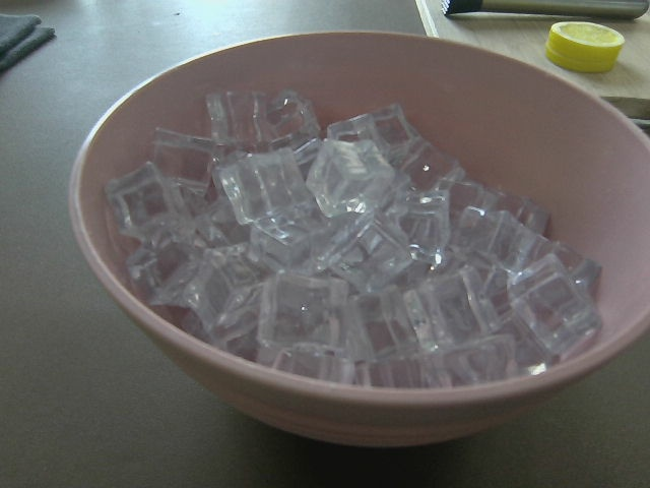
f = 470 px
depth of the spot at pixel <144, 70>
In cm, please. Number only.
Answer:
42.4
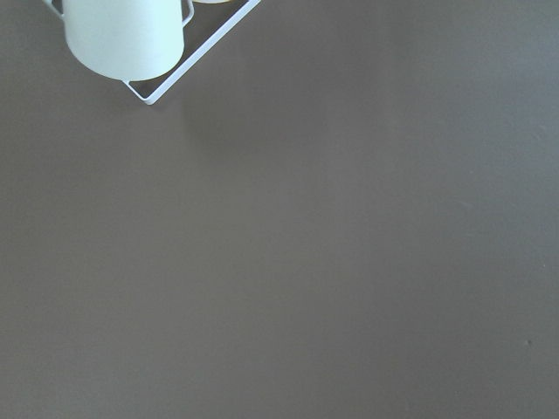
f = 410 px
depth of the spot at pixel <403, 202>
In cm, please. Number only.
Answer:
36.8
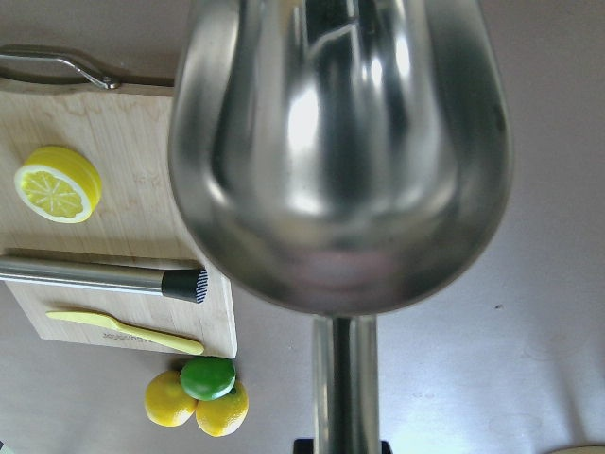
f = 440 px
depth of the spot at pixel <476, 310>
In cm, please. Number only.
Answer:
44.6
